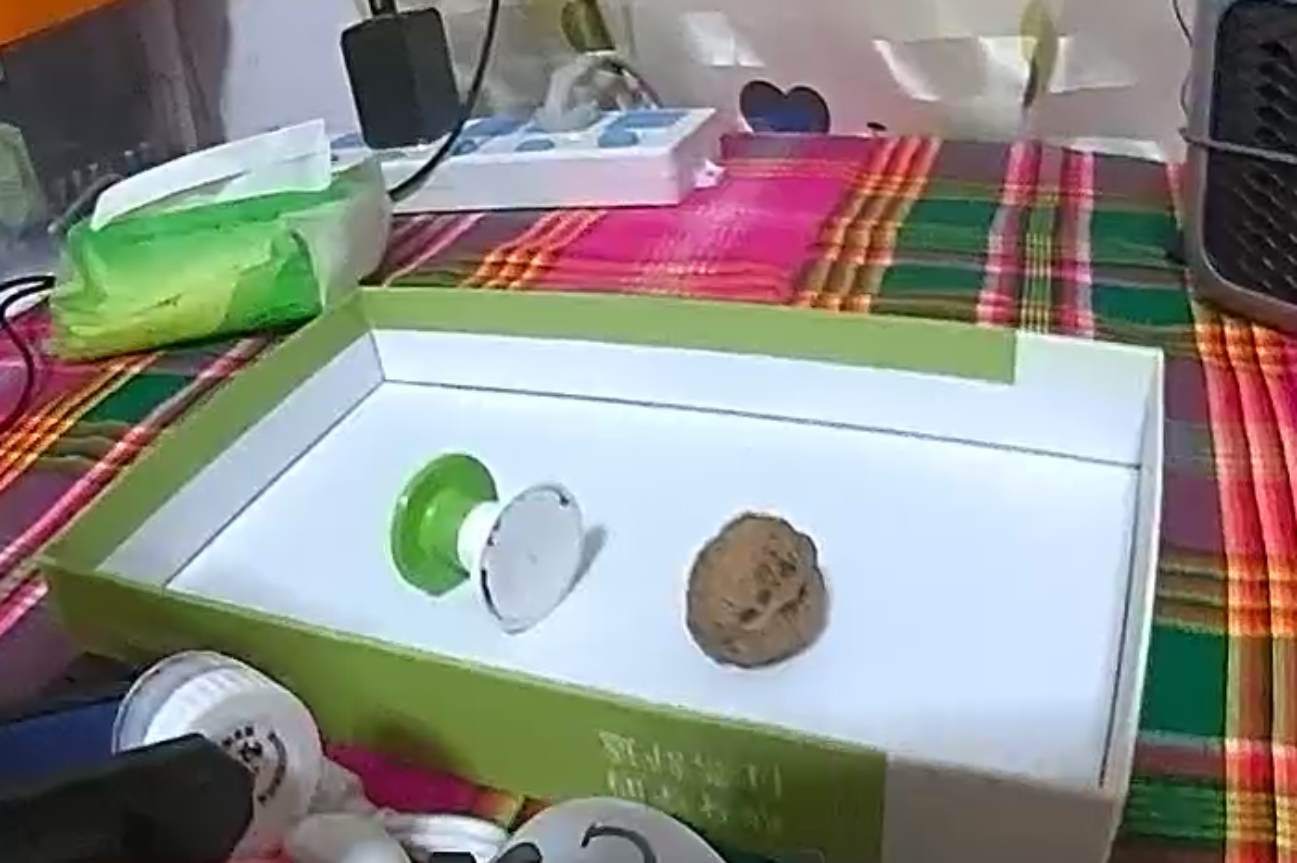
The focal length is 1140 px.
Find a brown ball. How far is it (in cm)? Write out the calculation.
Pixel: (758, 584)
Edge pixels: (756, 513), (756, 665)
Apparent size = 665 - 513 = 152 px
True size ≈ 3.1 cm
Depth = focal length * true size / apparent size = 1140 * 3.1 / 152 = 23.2 cm
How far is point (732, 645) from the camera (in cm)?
23.0
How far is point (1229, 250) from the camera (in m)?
0.32
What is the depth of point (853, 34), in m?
0.49
